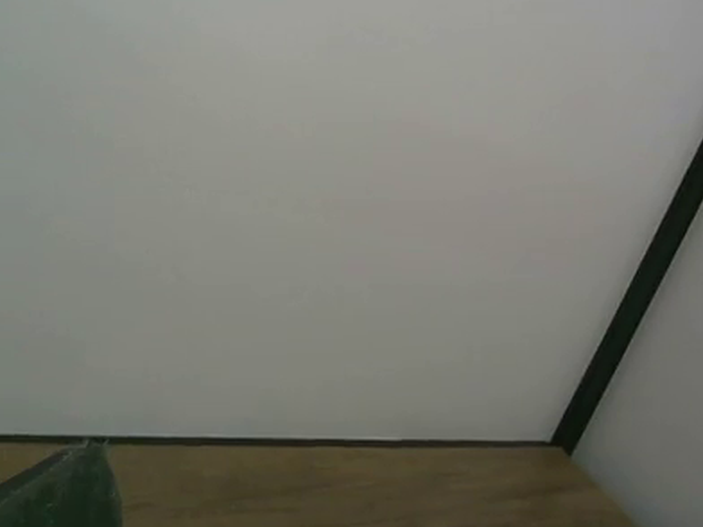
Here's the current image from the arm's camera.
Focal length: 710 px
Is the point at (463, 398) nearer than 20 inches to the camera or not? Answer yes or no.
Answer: No.
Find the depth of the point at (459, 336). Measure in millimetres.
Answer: Approx. 924 millimetres.
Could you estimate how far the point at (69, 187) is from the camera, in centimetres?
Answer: Approx. 64.5 centimetres.
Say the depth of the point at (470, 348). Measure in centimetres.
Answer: Approx. 94.3 centimetres.
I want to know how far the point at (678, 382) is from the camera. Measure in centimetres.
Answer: Approx. 95.9 centimetres.
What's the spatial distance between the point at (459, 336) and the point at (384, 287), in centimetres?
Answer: Approx. 15.1 centimetres.
